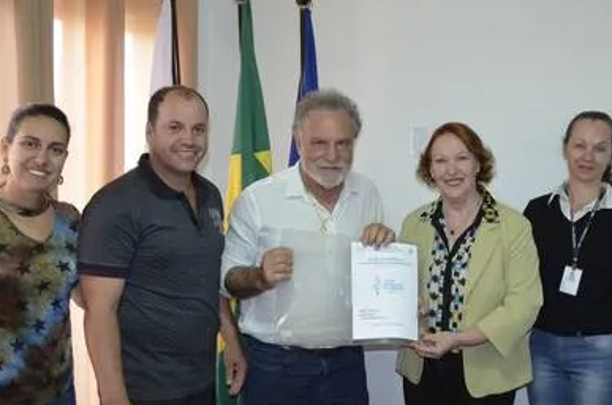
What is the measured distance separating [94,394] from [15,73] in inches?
49.4

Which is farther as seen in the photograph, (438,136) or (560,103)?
(560,103)

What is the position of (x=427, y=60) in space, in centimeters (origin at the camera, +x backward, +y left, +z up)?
(-286, -53, 61)

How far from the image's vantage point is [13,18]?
2.29m

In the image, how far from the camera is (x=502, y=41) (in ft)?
8.78

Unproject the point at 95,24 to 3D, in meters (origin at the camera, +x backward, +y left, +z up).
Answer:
(-2.68, 0.81, 0.69)

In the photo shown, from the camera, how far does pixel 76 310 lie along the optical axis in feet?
8.55

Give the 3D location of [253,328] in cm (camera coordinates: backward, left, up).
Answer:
(-206, 16, -39)

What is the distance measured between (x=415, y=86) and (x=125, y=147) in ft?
4.20

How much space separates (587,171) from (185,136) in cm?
130

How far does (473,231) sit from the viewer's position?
2.04 m

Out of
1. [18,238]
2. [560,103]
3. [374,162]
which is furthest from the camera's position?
[374,162]

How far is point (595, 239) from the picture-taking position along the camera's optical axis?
2100mm

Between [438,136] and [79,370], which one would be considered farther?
[79,370]

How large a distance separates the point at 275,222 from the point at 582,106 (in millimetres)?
1337

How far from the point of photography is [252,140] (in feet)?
9.74

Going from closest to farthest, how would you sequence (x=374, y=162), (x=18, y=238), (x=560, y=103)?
(x=18, y=238) → (x=560, y=103) → (x=374, y=162)

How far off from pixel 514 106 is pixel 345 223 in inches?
41.0

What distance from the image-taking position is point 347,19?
3.06 m

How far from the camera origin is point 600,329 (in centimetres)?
209

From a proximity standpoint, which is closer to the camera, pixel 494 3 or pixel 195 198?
pixel 195 198

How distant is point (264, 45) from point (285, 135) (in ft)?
1.50

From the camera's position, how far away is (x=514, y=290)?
1982 mm
